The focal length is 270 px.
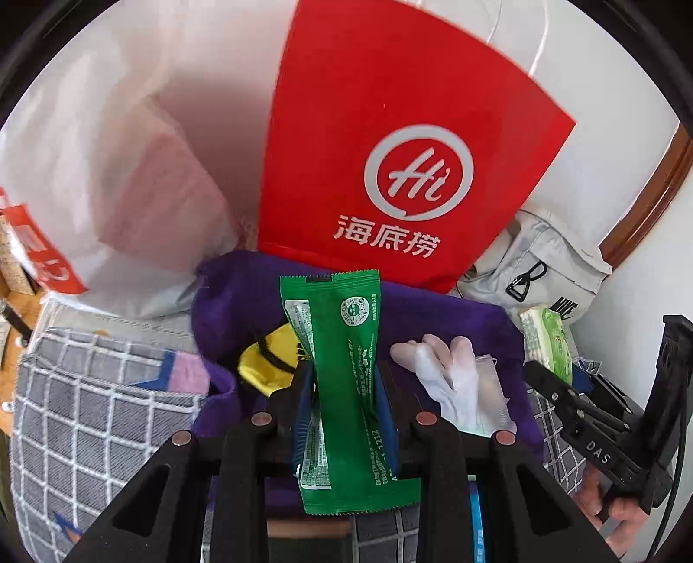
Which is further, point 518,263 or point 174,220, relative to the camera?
point 518,263

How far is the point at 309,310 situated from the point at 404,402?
5.7cm

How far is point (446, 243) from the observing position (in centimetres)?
23.1

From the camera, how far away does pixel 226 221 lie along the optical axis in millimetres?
209

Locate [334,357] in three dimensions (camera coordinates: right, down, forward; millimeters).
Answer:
(-3, 24, 110)

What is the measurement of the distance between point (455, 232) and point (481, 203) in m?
0.038

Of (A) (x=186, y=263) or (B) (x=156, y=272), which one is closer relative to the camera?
(B) (x=156, y=272)

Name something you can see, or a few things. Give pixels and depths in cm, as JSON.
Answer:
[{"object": "green sachet", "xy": [342, 390], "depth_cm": 10.4}]

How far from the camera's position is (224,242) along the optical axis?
216 millimetres

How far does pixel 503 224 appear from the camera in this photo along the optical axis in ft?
0.697

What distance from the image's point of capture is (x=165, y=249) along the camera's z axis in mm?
151

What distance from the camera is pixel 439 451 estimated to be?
0.192ft

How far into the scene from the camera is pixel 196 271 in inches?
7.68

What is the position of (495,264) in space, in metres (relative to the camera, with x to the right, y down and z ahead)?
(0.190, -0.045, 0.289)

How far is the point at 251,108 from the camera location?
20.5cm

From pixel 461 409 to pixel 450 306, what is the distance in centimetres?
12.1

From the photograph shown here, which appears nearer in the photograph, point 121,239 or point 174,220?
point 121,239

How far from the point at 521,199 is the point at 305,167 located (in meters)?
0.187
